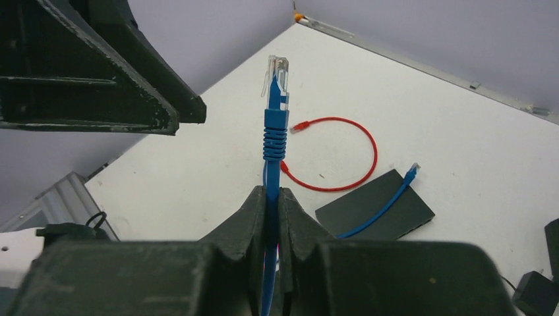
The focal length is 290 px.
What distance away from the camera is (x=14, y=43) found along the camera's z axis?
133 mm

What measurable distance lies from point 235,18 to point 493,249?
73.6cm

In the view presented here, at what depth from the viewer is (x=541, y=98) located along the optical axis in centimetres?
54.3

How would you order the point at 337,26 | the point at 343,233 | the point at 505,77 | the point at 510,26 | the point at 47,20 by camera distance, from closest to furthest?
the point at 47,20
the point at 343,233
the point at 510,26
the point at 505,77
the point at 337,26

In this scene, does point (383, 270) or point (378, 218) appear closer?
point (383, 270)

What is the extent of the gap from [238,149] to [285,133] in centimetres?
50.0

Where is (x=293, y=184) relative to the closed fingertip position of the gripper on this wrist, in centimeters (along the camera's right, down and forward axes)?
(3.4, 3.3, 39.2)

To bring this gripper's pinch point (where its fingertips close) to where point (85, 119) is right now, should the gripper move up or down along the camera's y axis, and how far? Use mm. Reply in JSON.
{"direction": "up", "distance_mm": 38}

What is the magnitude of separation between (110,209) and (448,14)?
2.578 ft

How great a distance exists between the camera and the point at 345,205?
1.565 ft

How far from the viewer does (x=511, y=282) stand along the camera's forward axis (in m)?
0.395

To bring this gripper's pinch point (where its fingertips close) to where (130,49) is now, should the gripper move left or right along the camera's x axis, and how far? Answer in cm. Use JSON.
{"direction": "left", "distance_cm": 8.9}

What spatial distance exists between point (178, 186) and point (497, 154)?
60.5 centimetres

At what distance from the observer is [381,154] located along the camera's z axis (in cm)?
54.7

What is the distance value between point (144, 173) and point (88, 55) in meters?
0.527

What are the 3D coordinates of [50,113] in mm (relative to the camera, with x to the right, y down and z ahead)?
(-116, -23, 145)

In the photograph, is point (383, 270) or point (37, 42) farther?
point (37, 42)

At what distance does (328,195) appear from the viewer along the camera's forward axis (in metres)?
0.516

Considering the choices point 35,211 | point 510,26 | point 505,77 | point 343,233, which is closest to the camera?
point 343,233

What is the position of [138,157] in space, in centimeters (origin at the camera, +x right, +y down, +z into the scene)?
(-31.7, 0.0, 64.8)

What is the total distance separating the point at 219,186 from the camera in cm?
56.7

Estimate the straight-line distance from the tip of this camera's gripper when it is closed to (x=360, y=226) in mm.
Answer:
338

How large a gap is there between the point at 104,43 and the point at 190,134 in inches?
20.96

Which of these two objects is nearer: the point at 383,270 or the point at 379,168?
the point at 383,270

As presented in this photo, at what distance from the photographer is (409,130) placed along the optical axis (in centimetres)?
56.6

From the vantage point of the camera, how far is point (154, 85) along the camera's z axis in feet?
0.595

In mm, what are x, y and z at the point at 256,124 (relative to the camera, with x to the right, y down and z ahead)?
(-48, -75, 644)
